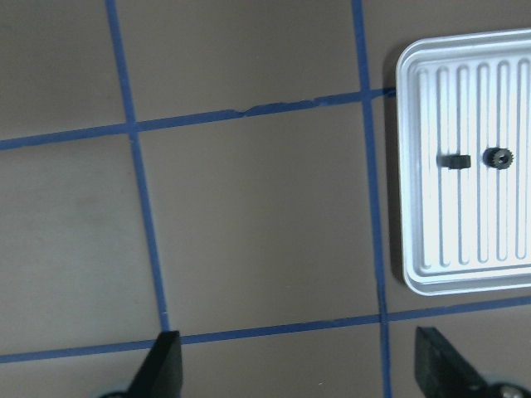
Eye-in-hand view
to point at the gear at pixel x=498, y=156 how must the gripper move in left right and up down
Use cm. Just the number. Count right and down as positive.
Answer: (+21.7, -7.5)
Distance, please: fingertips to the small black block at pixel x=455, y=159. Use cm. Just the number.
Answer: 30.1
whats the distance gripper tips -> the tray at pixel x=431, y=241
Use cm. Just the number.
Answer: 29.8
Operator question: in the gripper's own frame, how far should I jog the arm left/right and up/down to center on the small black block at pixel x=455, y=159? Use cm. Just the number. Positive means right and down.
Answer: (+17.5, -7.2)
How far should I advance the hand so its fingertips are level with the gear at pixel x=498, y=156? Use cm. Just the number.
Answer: 23.4
